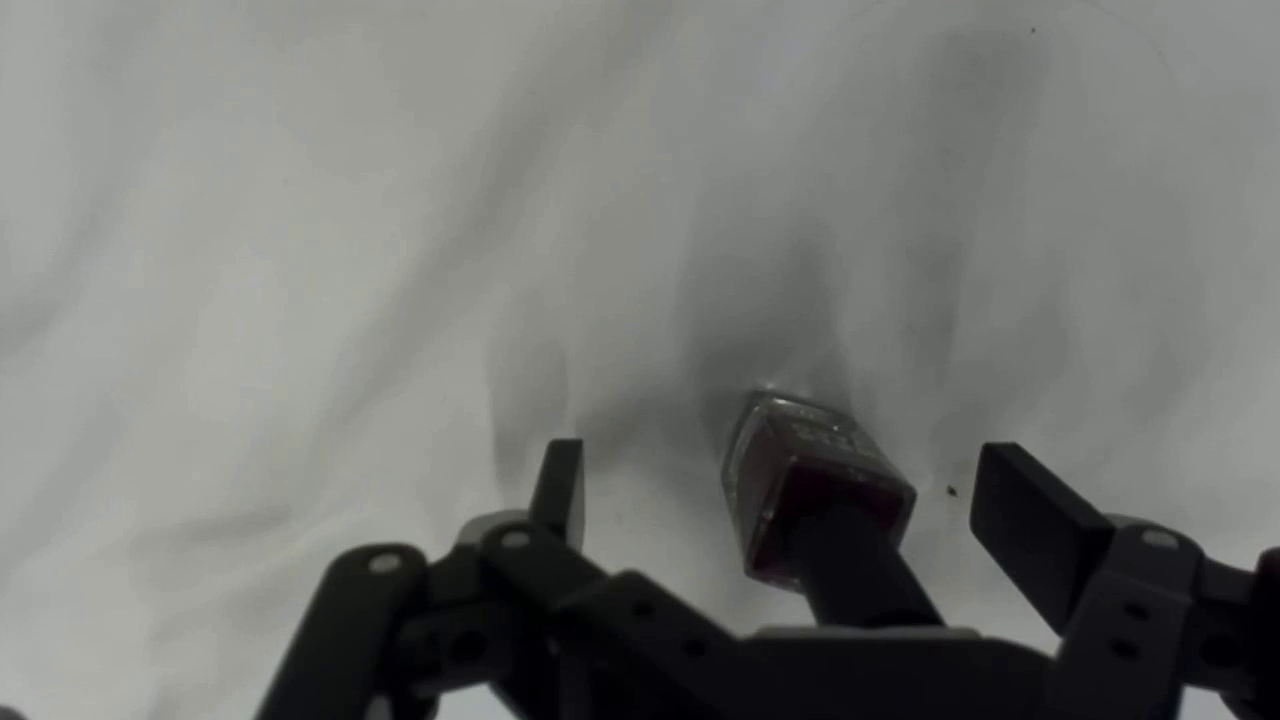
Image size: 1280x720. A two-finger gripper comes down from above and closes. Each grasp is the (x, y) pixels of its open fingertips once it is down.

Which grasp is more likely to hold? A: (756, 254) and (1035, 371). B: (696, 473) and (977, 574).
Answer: B

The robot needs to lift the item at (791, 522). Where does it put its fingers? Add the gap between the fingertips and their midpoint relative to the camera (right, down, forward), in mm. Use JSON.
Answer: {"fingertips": [[699, 514], [971, 543]], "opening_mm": 50, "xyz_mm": [35, 30, 133]}

